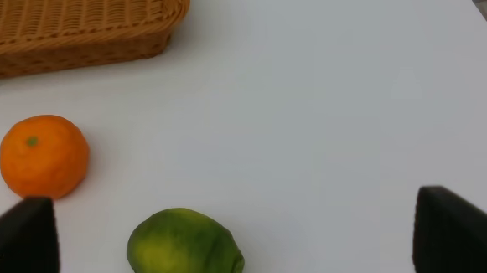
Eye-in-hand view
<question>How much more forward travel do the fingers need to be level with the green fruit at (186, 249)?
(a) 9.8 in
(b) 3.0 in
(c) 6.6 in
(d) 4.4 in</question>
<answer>(c)</answer>
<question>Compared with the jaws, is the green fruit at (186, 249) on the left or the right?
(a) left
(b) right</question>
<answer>(a)</answer>
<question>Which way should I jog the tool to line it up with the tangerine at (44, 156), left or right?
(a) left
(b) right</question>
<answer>(a)</answer>
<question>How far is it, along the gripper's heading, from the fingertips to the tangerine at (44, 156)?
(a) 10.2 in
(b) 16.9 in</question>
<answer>(a)</answer>
